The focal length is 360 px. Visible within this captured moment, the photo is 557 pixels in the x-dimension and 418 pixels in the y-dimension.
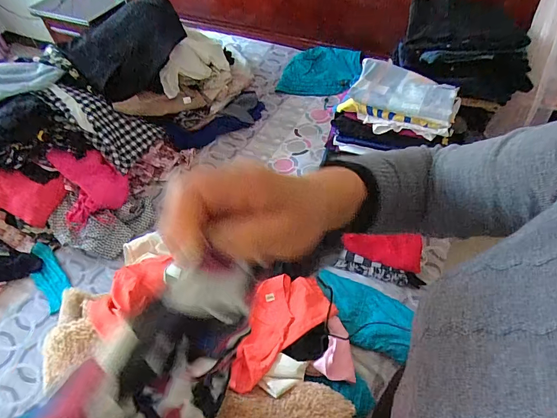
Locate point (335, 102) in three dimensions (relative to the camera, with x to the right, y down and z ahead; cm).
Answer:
(22.5, -41.6, 140.9)

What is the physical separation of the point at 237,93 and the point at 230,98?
0.127 ft

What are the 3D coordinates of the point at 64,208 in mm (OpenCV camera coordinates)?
(-633, -2, 1054)

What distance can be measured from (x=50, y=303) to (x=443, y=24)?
1.345 metres

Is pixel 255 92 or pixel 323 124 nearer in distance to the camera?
pixel 323 124

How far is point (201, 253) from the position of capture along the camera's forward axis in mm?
178

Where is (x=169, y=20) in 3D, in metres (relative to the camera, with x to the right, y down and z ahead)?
(-0.385, -0.662, 1.258)

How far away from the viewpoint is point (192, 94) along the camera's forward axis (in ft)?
4.383

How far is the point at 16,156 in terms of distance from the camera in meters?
1.041

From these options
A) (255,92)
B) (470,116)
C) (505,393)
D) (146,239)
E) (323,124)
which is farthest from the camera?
(255,92)

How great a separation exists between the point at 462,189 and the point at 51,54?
135.4 cm

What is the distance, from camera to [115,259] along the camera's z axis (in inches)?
40.87

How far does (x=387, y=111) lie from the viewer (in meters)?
0.868

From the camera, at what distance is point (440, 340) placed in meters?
0.223

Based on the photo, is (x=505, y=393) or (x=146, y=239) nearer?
(x=505, y=393)

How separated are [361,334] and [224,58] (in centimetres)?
119.4

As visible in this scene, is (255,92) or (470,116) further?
(255,92)

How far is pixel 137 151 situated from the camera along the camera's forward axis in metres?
1.164

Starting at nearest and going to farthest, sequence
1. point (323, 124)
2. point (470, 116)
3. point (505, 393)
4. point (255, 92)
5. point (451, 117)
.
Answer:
point (505, 393)
point (451, 117)
point (470, 116)
point (323, 124)
point (255, 92)

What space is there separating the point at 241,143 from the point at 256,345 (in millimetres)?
767

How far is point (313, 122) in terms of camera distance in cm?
134.6

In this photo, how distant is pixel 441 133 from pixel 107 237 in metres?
0.947

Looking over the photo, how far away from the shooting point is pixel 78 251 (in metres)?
1.040
